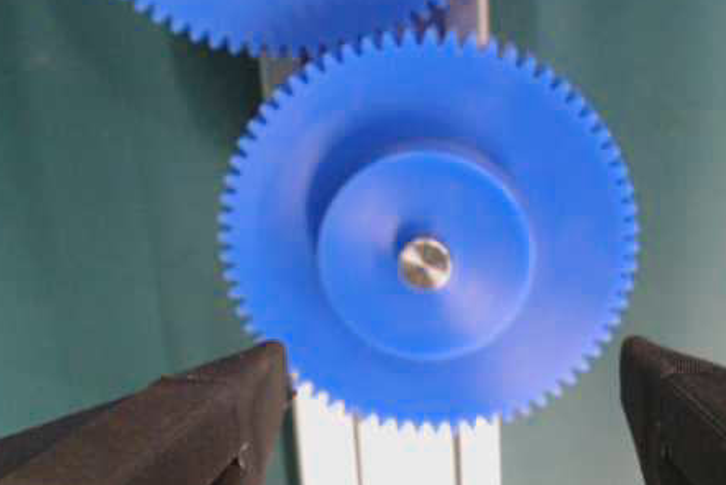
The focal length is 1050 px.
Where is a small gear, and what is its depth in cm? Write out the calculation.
Pixel: (431, 214)
Endpoints: (222, 229), (636, 229)
Span in the image = 636 - 222 = 414 px
Actual span ~ 8.2 cm
Depth = focal length * actual span / span in the image = 1050 * 8.2 / 414 = 20.8 cm
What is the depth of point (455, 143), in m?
0.197
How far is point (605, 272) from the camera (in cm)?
20.6
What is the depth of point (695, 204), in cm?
31.9
